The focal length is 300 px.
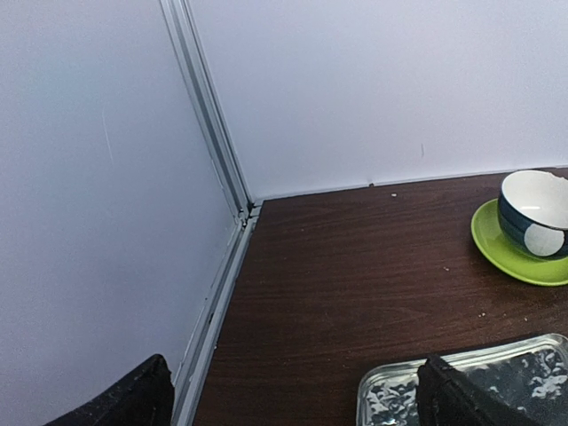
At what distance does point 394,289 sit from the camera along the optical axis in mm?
278

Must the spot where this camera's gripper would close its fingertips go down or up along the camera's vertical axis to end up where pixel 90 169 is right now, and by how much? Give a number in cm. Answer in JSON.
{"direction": "up", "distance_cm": 9.7}

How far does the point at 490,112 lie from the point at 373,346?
0.40 meters

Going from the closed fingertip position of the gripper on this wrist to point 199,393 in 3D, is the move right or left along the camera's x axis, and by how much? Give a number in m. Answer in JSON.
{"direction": "left", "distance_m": 0.083}

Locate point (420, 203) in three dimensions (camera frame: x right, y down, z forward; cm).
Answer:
(17.6, -2.5, 38.3)

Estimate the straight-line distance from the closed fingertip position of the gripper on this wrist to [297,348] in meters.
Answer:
0.17

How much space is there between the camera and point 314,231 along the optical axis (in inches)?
15.21

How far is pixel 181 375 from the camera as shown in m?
0.26

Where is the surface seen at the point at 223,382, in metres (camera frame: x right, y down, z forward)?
(-0.060, 0.142, 0.233)

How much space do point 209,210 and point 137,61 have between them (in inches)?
9.06

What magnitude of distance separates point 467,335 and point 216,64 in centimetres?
46.7

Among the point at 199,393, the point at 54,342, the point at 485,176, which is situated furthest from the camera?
the point at 485,176

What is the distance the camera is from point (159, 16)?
1.045 ft

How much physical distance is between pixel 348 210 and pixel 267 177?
0.528 feet

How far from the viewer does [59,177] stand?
17.9 centimetres

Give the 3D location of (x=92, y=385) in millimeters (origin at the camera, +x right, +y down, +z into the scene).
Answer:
(-152, 125, 170)

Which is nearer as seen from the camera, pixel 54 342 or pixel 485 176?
pixel 54 342

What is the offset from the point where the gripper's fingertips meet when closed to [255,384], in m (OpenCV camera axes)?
(-0.032, 0.085, 0.134)

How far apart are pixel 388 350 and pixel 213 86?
0.42 m

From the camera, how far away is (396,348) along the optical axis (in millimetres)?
226

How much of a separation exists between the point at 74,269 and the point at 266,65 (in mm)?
362

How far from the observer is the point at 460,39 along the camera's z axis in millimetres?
331

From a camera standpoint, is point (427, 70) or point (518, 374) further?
point (427, 70)

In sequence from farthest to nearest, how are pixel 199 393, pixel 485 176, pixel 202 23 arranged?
pixel 485 176, pixel 202 23, pixel 199 393

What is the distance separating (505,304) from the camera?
22.4 cm

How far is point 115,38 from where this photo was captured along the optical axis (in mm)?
239
